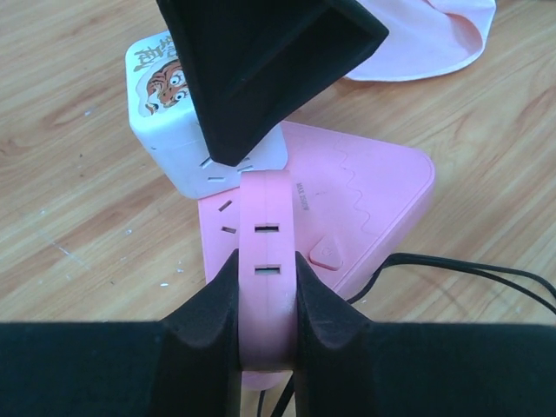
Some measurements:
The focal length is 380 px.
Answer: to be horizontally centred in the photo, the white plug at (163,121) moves right.
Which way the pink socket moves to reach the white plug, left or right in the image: left.
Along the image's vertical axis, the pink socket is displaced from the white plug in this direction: down.
